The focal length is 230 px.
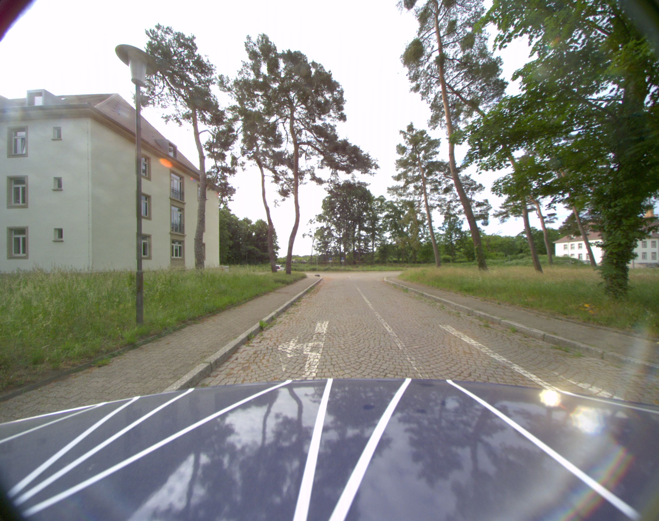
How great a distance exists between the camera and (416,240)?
32784 mm

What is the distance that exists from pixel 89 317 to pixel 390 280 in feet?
64.2

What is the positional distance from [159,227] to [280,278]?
44.3 ft

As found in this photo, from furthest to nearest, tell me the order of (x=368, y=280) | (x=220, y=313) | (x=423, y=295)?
(x=368, y=280) → (x=423, y=295) → (x=220, y=313)

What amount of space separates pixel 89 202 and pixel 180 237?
28.8ft

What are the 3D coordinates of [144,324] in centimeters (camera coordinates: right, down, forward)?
(-385, 127, 478)

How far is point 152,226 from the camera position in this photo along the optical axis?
20.8m

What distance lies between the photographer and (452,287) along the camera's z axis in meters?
12.2

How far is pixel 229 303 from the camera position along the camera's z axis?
772 cm

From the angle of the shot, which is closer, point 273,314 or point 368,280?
point 273,314

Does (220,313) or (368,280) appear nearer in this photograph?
(220,313)

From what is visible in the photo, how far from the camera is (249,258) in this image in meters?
74.7

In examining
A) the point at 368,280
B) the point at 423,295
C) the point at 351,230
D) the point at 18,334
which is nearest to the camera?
the point at 18,334

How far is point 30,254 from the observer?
52.3 ft

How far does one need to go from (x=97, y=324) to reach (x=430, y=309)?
9.31 m

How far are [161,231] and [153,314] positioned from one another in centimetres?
2109

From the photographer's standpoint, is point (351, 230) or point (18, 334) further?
point (351, 230)

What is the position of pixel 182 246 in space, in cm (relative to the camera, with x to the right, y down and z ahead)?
(-1601, -179, 2496)

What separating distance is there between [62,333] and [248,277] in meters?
7.70

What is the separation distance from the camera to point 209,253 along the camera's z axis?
2980 centimetres

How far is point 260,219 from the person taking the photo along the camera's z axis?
3100 inches

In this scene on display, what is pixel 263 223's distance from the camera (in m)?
74.0

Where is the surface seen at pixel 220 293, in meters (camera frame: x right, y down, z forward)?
(-4.04, 1.11, 8.49)
